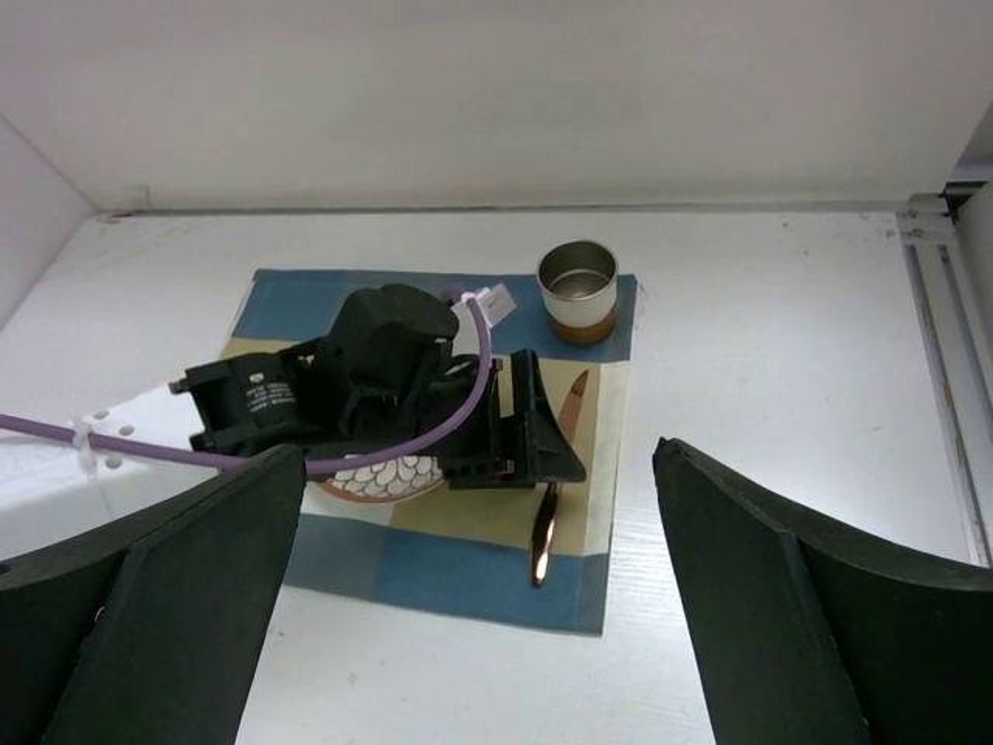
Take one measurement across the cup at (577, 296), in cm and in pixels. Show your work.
Actual size ≈ 10.3 cm
Endpoints: (577, 241), (577, 345)
Size in pixels = 345 − 241 = 104 px
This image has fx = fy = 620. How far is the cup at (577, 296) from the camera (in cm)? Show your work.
Distance from the camera = focal length × actual size ÷ size in pixels = 620 × 10.3 ÷ 104 = 61.4 cm
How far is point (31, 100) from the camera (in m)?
0.771
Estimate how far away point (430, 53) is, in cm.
62.5
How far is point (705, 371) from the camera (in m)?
0.587
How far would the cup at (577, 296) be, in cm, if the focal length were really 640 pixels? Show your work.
Distance from the camera = focal length × actual size ÷ size in pixels = 640 × 10.3 ÷ 104 = 63.4 cm
